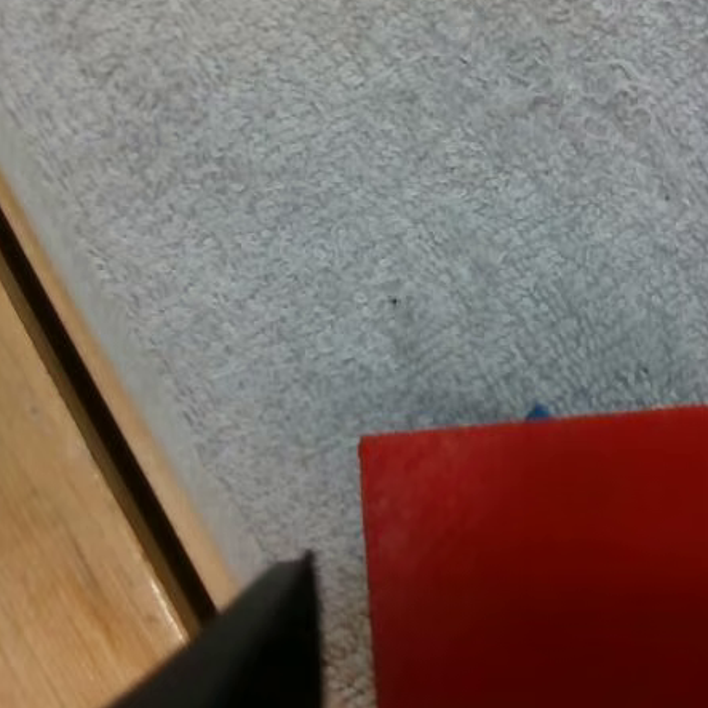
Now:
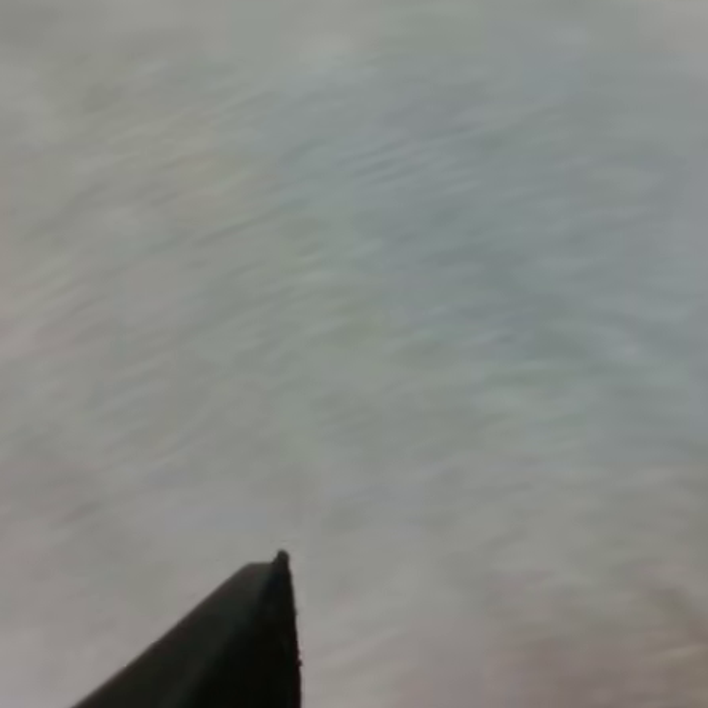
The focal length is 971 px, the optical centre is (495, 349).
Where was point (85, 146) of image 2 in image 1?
out of view
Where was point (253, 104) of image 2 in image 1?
out of view
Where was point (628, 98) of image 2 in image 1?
out of view
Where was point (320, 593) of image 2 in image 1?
out of view
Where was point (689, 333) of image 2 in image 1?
out of view
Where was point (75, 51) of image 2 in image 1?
out of view
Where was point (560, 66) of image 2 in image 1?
out of view
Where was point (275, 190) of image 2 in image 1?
out of view
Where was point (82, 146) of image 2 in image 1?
out of view
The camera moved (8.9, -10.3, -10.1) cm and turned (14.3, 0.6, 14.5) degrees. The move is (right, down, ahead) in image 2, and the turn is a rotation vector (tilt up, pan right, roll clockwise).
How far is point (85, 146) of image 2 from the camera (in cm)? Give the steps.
Match in image 1: out of view, so can't triangulate
Depth by eye: about 37.1 cm
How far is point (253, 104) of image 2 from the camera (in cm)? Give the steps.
Match in image 1: out of view, so can't triangulate
Depth by eye: about 37.3 cm
